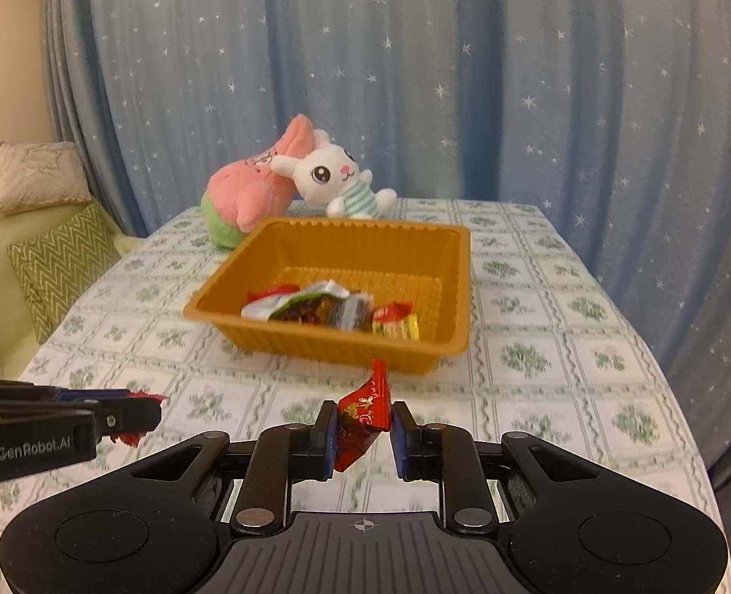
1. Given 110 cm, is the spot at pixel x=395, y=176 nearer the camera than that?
yep
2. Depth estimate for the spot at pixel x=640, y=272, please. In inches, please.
26.8 in
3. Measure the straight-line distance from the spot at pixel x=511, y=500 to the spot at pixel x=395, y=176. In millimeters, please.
802 mm
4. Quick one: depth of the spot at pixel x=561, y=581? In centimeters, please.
3.6 cm
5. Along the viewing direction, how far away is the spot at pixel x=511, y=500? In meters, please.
0.071 m
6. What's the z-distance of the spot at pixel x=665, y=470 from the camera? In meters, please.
0.211 m
